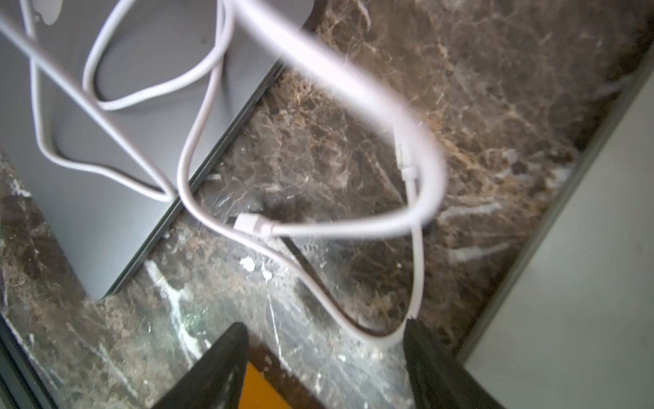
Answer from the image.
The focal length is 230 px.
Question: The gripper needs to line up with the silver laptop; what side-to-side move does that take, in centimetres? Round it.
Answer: 14cm to the left.

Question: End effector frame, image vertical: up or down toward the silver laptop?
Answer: Up.

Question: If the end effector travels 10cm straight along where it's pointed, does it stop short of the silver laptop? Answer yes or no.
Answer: No.

